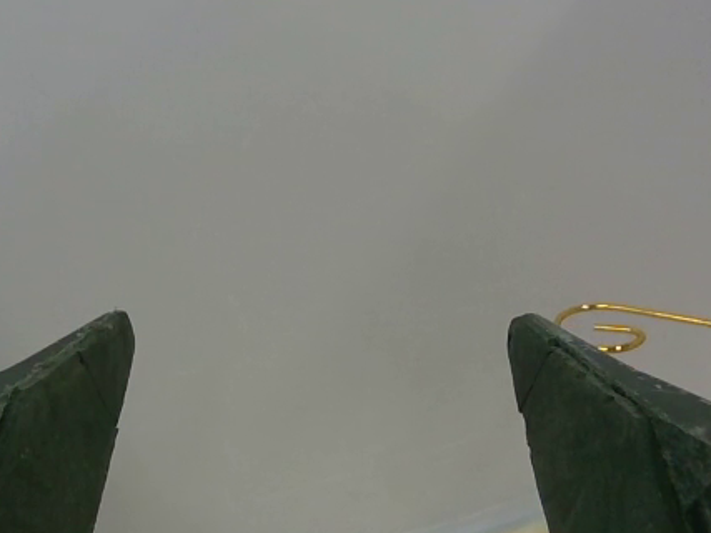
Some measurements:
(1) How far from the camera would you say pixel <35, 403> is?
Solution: I'd say 99 millimeters.
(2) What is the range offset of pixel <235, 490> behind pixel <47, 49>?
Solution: Just about 171 millimeters.
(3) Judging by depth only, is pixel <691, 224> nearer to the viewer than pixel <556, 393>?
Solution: no
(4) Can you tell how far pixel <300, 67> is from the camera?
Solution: Depth: 447 millimeters.
